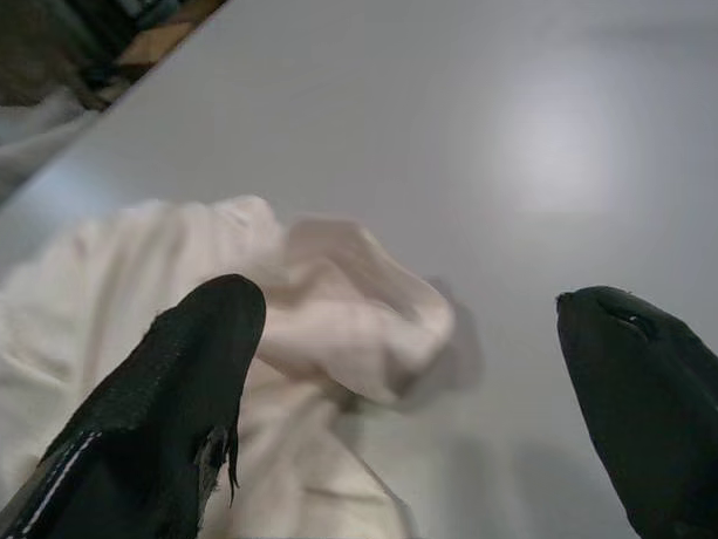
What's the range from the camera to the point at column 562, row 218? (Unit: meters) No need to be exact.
~0.19 m
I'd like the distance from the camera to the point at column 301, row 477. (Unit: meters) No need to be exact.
~0.16 m
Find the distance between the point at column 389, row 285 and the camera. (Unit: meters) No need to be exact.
~0.19 m
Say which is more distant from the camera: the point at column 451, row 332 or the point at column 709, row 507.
the point at column 451, row 332
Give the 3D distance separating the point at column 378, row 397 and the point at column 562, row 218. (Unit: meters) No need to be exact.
~0.10 m
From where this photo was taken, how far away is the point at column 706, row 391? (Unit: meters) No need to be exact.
~0.06 m
